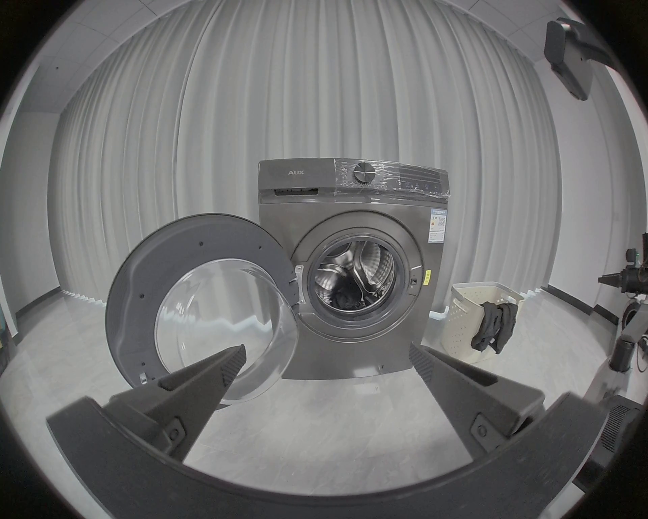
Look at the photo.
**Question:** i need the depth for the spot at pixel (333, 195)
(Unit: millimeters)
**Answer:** 466 mm, roughly.

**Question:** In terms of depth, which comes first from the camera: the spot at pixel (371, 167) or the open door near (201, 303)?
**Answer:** the open door near (201, 303)

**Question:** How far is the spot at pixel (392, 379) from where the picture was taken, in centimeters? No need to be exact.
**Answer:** Estimated at 66 cm.

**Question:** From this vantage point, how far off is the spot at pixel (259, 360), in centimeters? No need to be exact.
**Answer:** Roughly 40 cm from the viewpoint.

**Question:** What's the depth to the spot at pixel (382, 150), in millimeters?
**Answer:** Roughly 861 mm.

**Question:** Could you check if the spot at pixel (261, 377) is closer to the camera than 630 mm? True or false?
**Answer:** true

